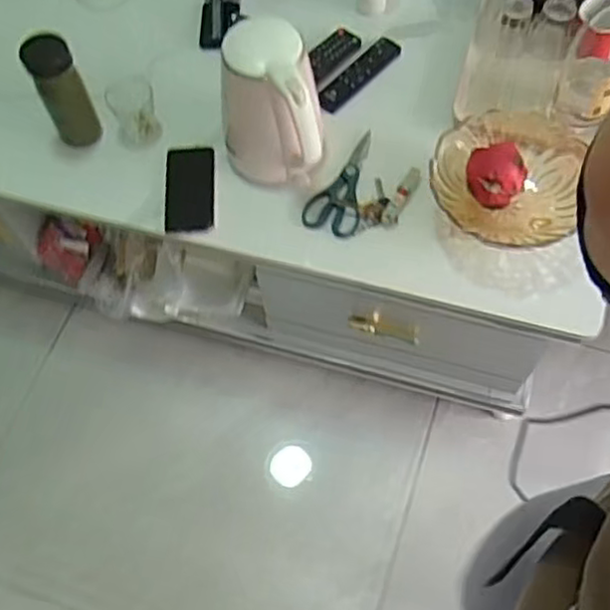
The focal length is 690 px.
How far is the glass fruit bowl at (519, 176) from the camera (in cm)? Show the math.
Edge pixels: (429, 180), (578, 180)
Physical span parallel to the image plane ≈ 21.2 cm
Span in the image = 578 - 429 = 149 px
Depth = focal length · physical span / span in the image = 690 · 21.2 / 149 = 98.2 cm
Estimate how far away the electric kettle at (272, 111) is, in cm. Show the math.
Edge pixels: (256, 16), (281, 186)
Physical span parallel to the image plane ≈ 24.1 cm
Span in the image = √((281 - 256)² + (186 - 16)²) = 172 px
Depth = focal length · physical span / span in the image = 690 · 24.1 / 172 = 96.7 cm
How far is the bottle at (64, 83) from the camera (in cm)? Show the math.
Edge pixels: (34, 34), (90, 146)
Physical span parallel to the image plane ≈ 18.6 cm
Span in the image = √((90 - 34)² + (146 - 34)²) = 125 px
Depth = focal length · physical span / span in the image = 690 · 18.6 / 125 = 102.7 cm
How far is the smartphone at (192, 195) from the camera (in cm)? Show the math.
Edge pixels: (189, 148), (189, 233)
Physical span parallel to the image plane ≈ 12.9 cm
Span in the image = 233 - 148 = 85 px
Depth = focal length · physical span / span in the image = 690 · 12.9 / 85 = 104.7 cm
